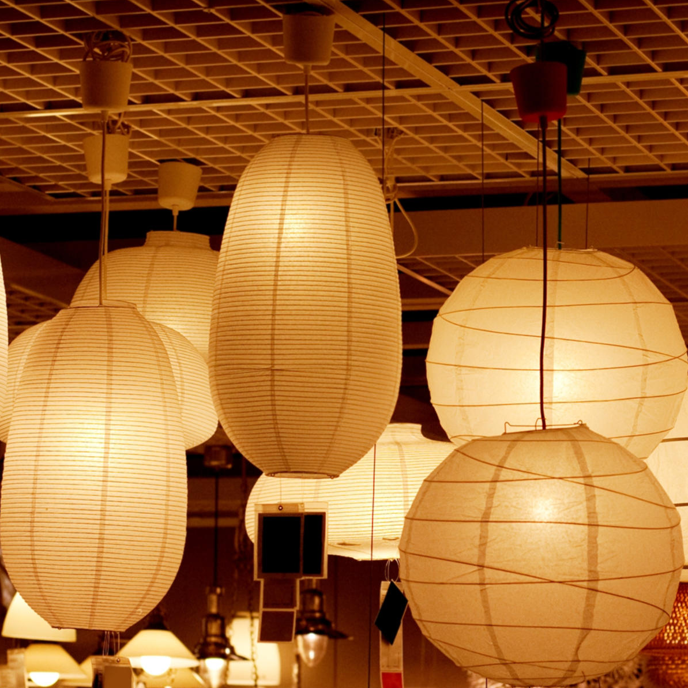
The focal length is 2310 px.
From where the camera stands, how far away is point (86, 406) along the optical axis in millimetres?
3651

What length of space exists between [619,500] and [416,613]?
0.35 m

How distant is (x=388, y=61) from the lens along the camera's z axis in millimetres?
4113

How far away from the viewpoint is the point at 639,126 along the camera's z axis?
460 centimetres

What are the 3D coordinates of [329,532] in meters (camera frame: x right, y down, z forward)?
(-0.03, 0.40, 4.86)

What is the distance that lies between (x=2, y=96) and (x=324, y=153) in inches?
41.0

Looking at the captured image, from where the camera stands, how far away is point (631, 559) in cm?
289

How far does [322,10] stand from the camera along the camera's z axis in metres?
3.72

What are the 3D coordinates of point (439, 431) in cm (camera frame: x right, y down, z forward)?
(42, 39, 1022)

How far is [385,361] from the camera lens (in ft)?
11.8

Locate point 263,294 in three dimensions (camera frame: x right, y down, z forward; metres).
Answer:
(-0.12, -0.07, 3.47)

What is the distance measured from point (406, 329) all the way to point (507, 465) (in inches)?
189

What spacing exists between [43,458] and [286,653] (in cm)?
976

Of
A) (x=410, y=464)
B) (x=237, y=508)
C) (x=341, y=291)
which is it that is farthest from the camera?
(x=237, y=508)

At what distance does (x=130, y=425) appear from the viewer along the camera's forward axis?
3664 mm

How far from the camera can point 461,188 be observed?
531 centimetres

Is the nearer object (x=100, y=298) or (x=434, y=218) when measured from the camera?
(x=100, y=298)

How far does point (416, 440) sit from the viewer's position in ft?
17.1

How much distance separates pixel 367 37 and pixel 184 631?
9713 millimetres

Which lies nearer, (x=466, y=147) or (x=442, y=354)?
(x=442, y=354)

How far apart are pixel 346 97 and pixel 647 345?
3.37ft

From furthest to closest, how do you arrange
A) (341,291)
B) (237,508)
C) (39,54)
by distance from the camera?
(237,508) → (39,54) → (341,291)
